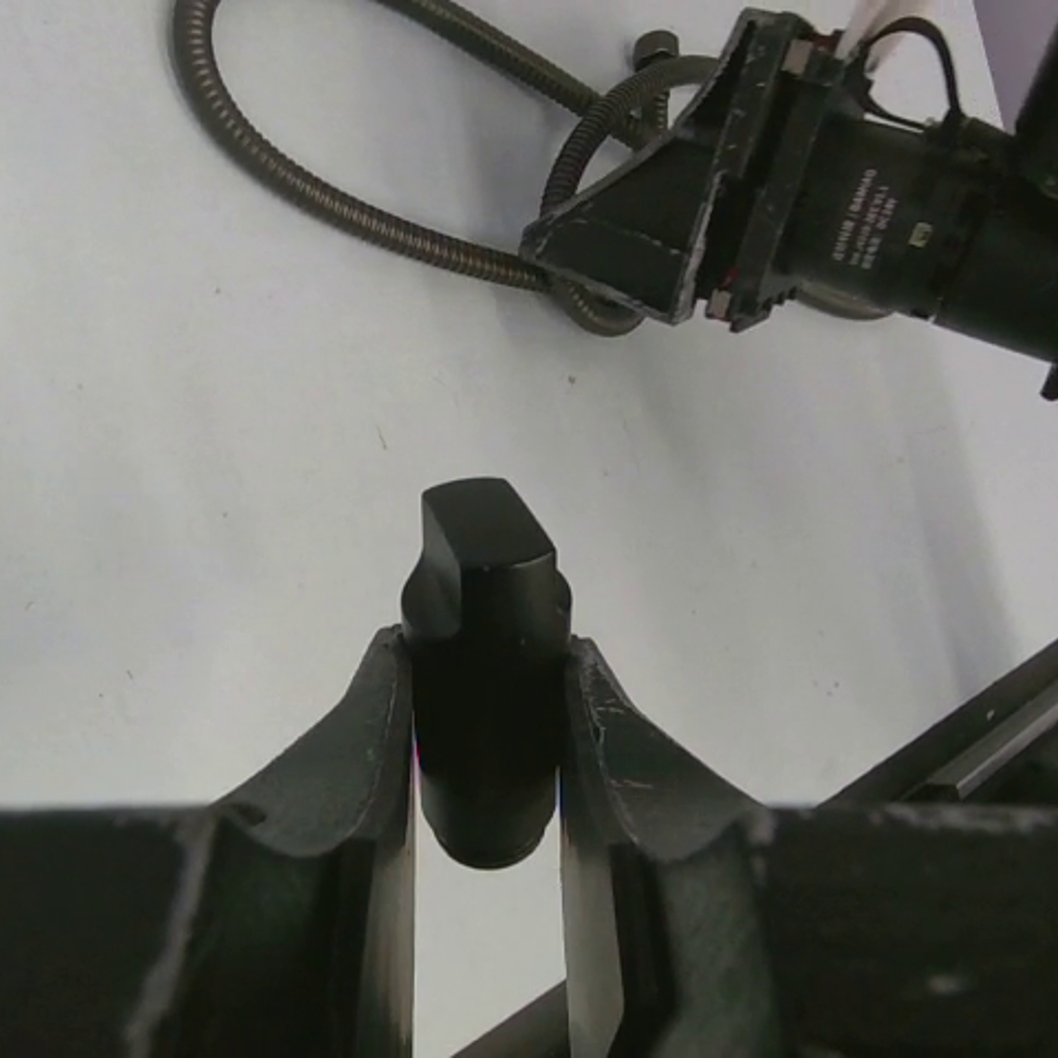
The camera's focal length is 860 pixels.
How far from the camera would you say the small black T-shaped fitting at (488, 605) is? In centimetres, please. 11.6
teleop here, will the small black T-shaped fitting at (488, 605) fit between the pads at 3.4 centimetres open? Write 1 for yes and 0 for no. 1
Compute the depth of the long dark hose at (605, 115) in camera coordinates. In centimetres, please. 39.1
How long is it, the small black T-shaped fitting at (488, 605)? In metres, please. 0.060
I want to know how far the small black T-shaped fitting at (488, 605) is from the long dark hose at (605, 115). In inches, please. 13.5
